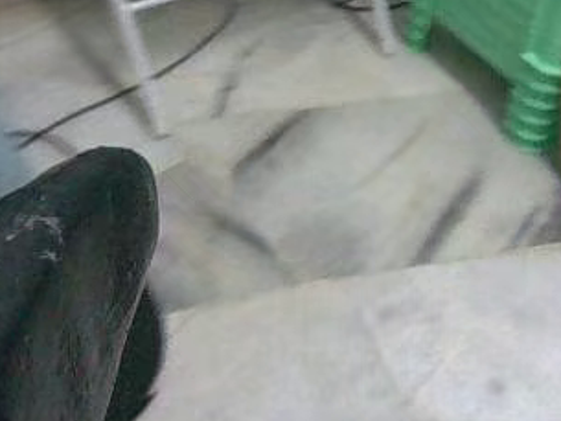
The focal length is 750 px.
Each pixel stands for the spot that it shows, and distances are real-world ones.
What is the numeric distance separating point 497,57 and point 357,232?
0.333m

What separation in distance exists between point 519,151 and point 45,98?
68.6cm

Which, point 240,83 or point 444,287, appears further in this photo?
point 240,83

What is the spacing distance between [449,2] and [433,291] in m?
0.448

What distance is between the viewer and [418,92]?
111.4 centimetres

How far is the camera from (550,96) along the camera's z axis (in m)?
0.990

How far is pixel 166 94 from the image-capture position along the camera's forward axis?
1.120m

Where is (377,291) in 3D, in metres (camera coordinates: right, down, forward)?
(0.120, 0.098, 0.918)

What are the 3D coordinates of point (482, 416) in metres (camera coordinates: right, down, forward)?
(0.223, 0.226, 0.828)

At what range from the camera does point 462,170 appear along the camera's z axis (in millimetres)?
1022

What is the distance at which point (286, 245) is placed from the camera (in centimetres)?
95.9

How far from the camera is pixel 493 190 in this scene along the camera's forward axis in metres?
1.002

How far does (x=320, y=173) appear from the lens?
102.6 centimetres

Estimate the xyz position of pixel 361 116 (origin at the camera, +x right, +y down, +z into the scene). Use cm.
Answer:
(11.9, -13.7, 108.5)

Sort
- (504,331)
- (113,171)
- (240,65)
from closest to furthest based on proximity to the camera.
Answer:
(113,171) → (504,331) → (240,65)

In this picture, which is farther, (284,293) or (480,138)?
(480,138)

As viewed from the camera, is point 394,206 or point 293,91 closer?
point 394,206

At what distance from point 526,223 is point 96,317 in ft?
3.117

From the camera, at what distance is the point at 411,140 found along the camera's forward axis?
3.465ft

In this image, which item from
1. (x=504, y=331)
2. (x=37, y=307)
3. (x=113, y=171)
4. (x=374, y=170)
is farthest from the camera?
(x=374, y=170)

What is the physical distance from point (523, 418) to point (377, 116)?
0.465m

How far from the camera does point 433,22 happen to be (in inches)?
46.96

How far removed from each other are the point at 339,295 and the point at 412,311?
9.1cm
